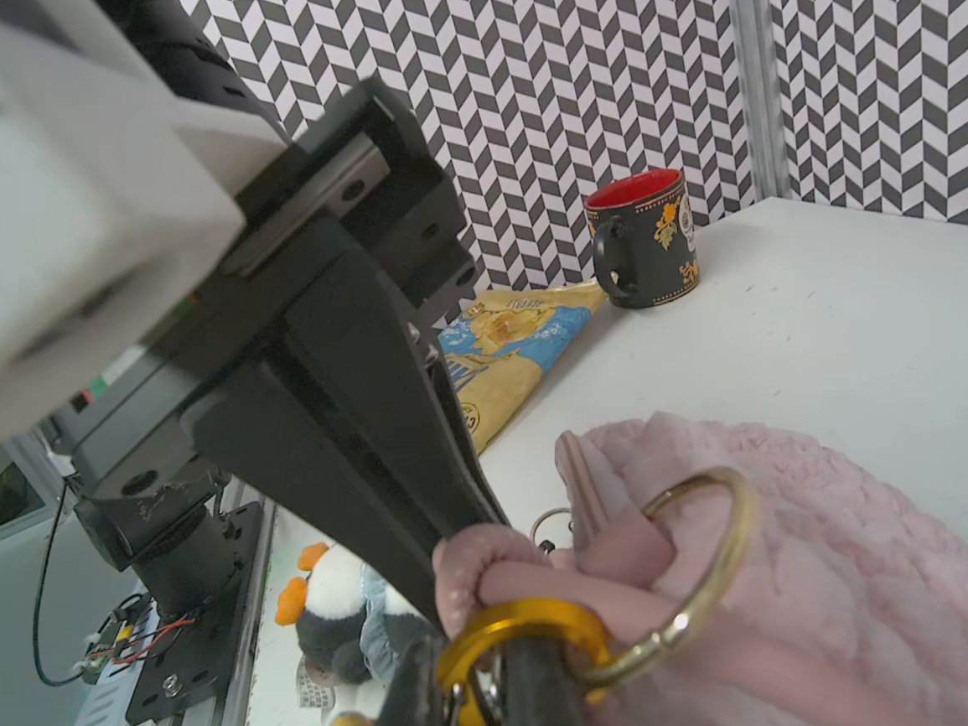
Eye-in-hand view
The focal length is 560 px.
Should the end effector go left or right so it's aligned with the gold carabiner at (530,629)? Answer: right
